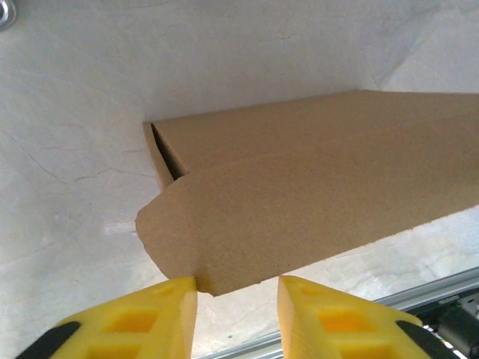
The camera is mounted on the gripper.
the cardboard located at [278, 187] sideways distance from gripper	right by 15 millimeters
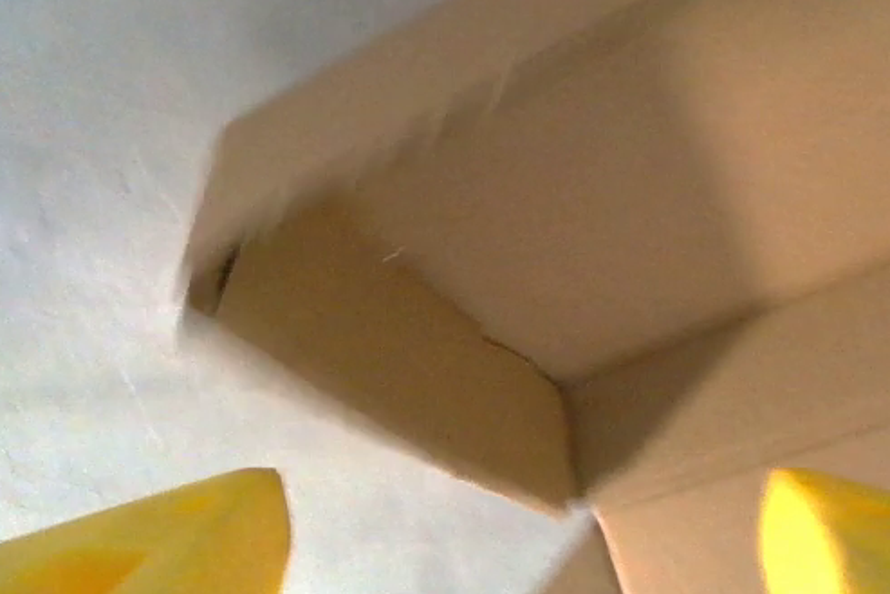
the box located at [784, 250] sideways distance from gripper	right by 70 millimeters
